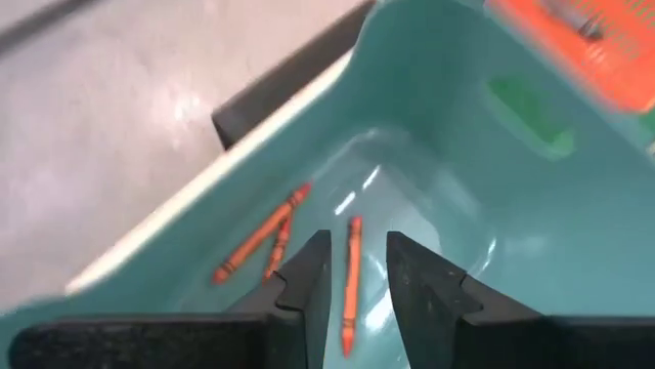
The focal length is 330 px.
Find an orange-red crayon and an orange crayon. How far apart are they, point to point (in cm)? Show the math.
Orange-red crayon: at (280, 214), depth ≈ 22.9 cm
Orange crayon: at (280, 244), depth ≈ 22.7 cm
Gap in the image plane ≈ 2.0 cm
Depth gap = 22.9 - 22.7 = 0.2 cm
Total distance = sqrt(gap in the image plane^2 + depth gap^2) = sqrt(2.0^2 + 0.2^2) = 2.0 cm
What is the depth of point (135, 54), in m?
1.115
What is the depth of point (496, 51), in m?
0.168
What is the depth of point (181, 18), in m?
1.165
